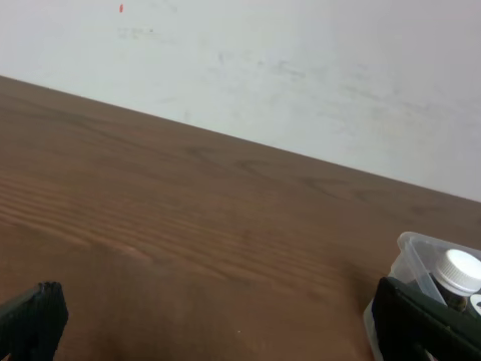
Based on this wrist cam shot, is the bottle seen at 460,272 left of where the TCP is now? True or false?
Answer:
False.
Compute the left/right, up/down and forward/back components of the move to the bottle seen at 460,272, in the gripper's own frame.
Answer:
Right: 7.2 inches / down: 3.6 inches / forward: 4.5 inches.
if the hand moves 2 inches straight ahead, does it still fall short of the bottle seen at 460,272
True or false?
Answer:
True.
